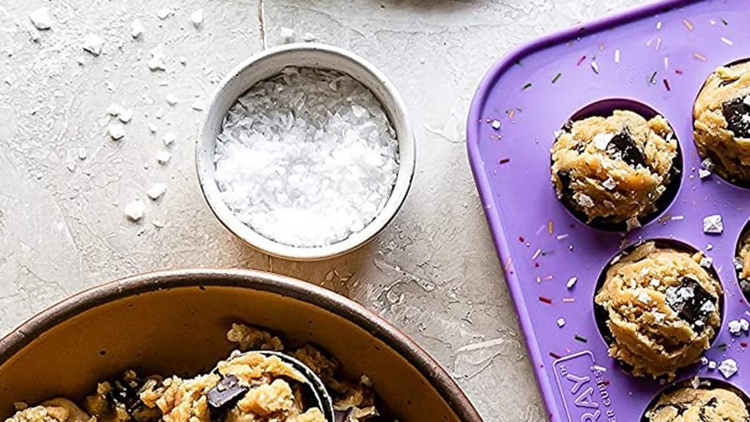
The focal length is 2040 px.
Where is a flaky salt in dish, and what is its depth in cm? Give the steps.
Pixel: (306, 157)
Opposite edges: (216, 174), (397, 142)
Size in pixels = sqrt((397 - 216)^2 + (174 - 142)^2) = 184 px
Actual size ≈ 6.1 cm
Distance from the camera = focal length * actual size / size in pixels = 2040 * 6.1 / 184 = 67.6 cm
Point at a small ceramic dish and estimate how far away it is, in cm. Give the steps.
Pixel: (264, 73)
Opposite edges: (269, 254), (330, 47)
Size in pixels = sqrt((330 - 269)^2 + (254 - 47)^2) = 216 px
Actual size ≈ 7.1 cm
Distance from the camera = focal length * actual size / size in pixels = 2040 * 7.1 / 216 = 67.1 cm
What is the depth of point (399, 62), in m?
0.699
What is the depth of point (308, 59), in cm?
67.5
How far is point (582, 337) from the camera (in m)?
0.681
